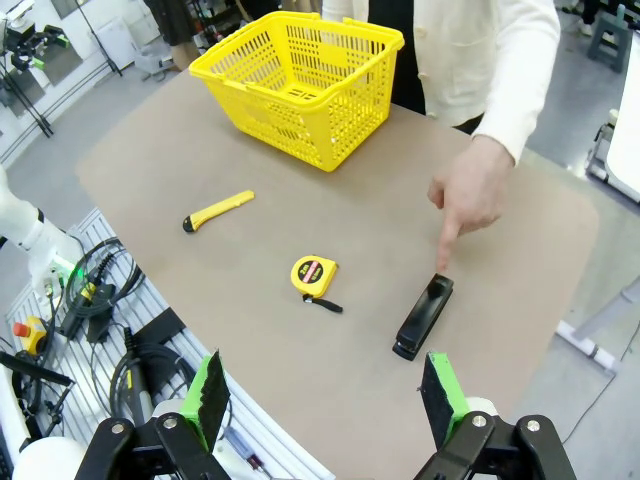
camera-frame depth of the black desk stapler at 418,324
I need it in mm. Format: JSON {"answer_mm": 437}
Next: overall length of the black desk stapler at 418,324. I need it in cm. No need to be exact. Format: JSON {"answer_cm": 12}
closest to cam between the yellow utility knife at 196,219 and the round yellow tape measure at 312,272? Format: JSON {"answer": "round yellow tape measure"}
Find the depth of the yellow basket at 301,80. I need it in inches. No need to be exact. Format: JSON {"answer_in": 31}
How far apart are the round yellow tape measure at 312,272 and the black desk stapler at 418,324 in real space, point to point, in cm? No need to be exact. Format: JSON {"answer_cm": 17}
